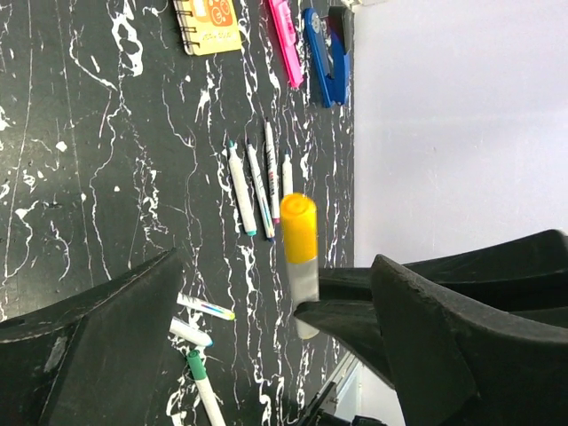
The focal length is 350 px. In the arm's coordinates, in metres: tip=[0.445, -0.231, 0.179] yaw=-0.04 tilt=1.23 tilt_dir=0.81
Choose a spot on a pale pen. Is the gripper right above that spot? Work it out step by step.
Pale pen: pixel (304, 282)
Where the gripper would land: (273, 259)
Error right in the image ≈ 0.008 m
Error up in the image ≈ -0.011 m
Image right, in the arm's axes = (cos(yaw), sin(yaw)) = (cos(-0.04), sin(-0.04)) = (0.999, -0.040)
Image up, in the arm's axes = (-sin(yaw), cos(yaw)) = (0.040, 0.999)
Move = error right × image right + error up × image up = 0.008 × (0.999, -0.040) + (-0.011) × (0.040, 0.999) = (0.008, -0.011) m
Goal = tip + move = (0.445, -0.231) + (0.008, -0.011) = (0.453, -0.242) m
Length of the move = √(0.008² + (-0.011)²) = 0.014 m
Lined up (within 0.02 m)? 0.014 < 0.02, so yes
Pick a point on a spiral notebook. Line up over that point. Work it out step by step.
Spiral notebook: pixel (209, 19)
Where the gripper would land: (273, 259)
Error right in the image ≈ 0.133 m, ignoring height (the point only appears left of the landing spot because of the viewpoint)
Error up in the image ≈ 0.186 m
Image right, in the arm's axes = (cos(yaw), sin(yaw)) = (cos(-0.04), sin(-0.04)) = (0.999, -0.040)
Image up, in the arm's axes = (-sin(yaw), cos(yaw)) = (0.040, 0.999)
Move = error right × image right + error up × image up = 0.133 × (0.999, -0.040) + 0.186 × (0.040, 0.999) = (0.140, 0.180) m
Goal = tip + move = (0.445, -0.231) + (0.140, 0.180) = (0.585, -0.051) m
Length of the move = √(0.140² + 0.180²) = 0.228 m
Lined up already (within 0.02 m)? 0.228 ≥ 0.02, so no
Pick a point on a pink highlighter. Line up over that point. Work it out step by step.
Pink highlighter: pixel (284, 40)
Where the gripper would land: (273, 259)
Error right in the image ≈ 0.282 m
Error up in the image ≈ 0.219 m
Image right, in the arm's axes = (cos(yaw), sin(yaw)) = (cos(-0.04), sin(-0.04)) = (0.999, -0.040)
Image up, in the arm's axes = (-sin(yaw), cos(yaw)) = (0.040, 0.999)
Move = error right × image right + error up × image up = 0.282 × (0.999, -0.040) + 0.219 × (0.040, 0.999) = (0.290, 0.208) m
Goal = tip + move = (0.445, -0.231) + (0.290, 0.208) = (0.735, -0.023) m
Length of the move = √(0.290² + 0.208²) = 0.357 m
Lined up already (within 0.02 m)? 0.357 ≥ 0.02, so no
